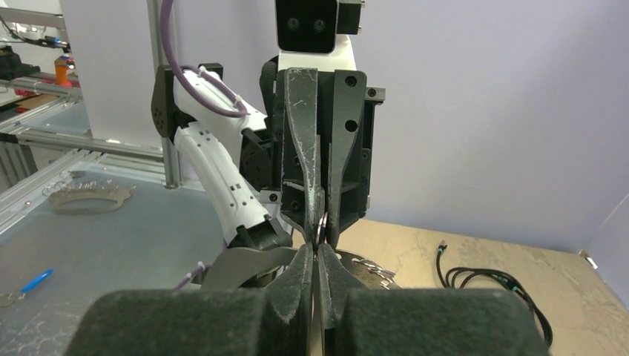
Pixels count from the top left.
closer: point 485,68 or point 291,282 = point 291,282
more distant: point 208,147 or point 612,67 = point 612,67
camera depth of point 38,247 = 55.7 cm
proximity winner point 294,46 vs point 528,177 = point 294,46
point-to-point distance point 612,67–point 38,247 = 109.2 cm
